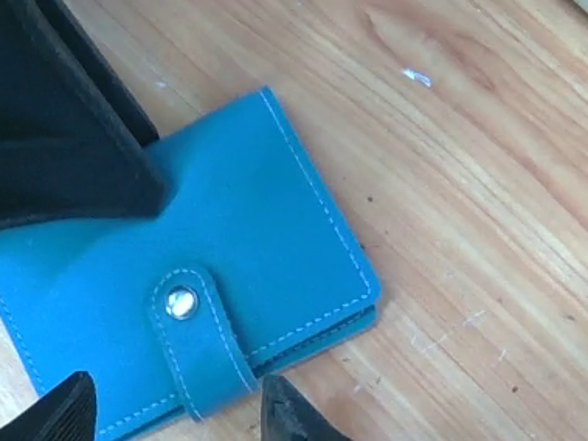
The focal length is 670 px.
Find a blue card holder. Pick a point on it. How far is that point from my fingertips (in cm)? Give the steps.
Where the fingertips would meet: at (177, 391), depth ~ 14.9 cm
Blue card holder: at (176, 303), depth ~ 19.0 cm
Ahead = object depth - fingertip depth = 19.0 - 14.9 = 4.1 cm
Right of the fingertips ~ -0.2 cm
Down from the fingertips ~ -2.0 cm
Distance = sqrt(ahead**2 + right**2 + down**2) = sqrt(4.1**2 + (-0.2)**2 + (-2.0)**2) = 4.6 cm
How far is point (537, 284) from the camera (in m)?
0.197
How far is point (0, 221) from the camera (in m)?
0.170
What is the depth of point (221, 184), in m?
0.196
